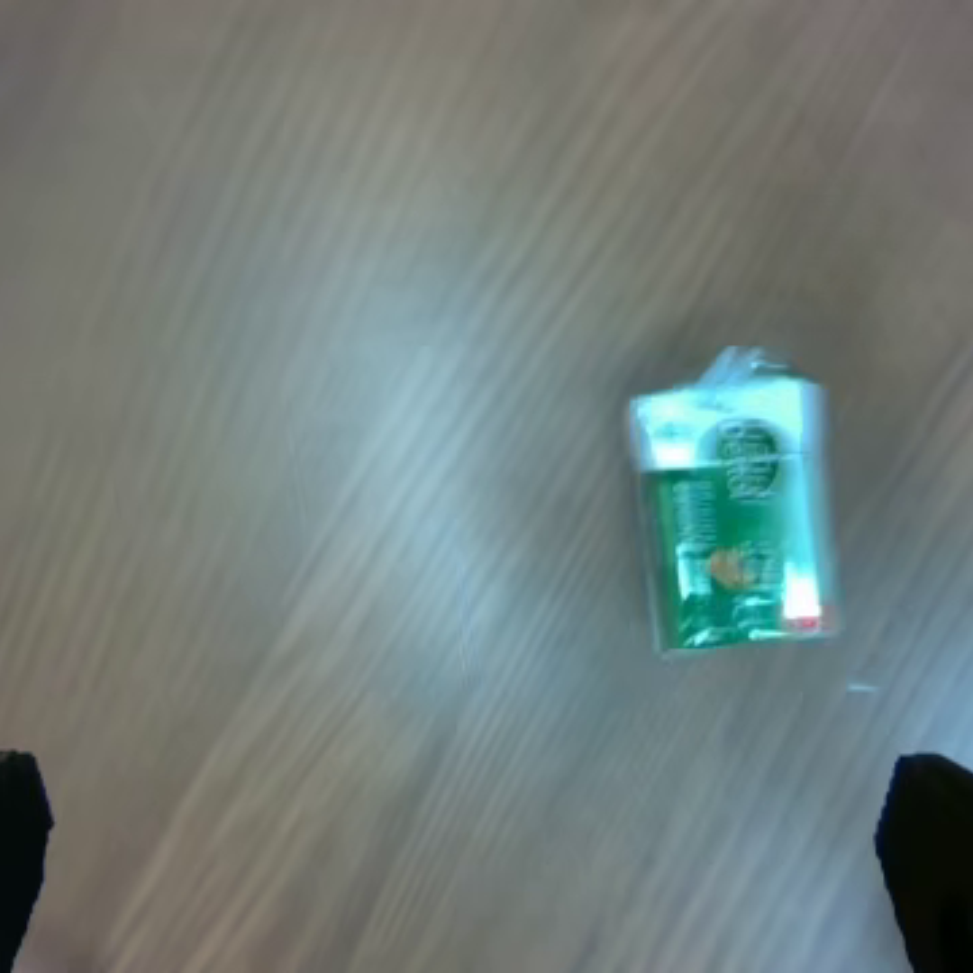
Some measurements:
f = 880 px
- the green packet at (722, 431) separation from fingertips: 21.3 cm
